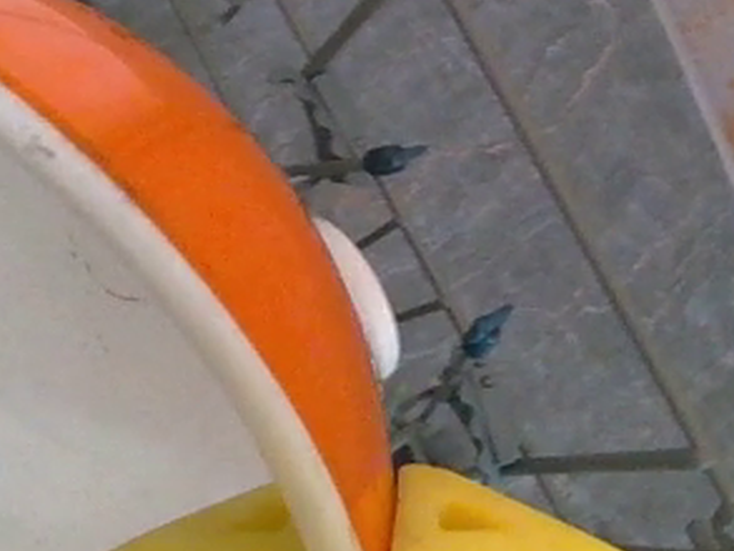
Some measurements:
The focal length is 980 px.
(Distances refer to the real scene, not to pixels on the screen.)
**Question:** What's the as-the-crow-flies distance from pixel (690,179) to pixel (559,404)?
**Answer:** I'd say 13.8 centimeters.

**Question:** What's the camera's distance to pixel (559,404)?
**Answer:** Approximately 42.0 centimeters.

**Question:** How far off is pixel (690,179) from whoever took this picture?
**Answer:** It's about 47.4 centimeters away.

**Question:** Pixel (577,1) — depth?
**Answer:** The camera is 47.2 centimeters from pixel (577,1).

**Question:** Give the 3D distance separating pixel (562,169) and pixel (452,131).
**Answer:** Looks like 5.7 centimeters.

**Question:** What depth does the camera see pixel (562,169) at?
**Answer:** 44.5 centimeters or so.

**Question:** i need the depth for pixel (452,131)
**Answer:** Around 42.8 centimeters.

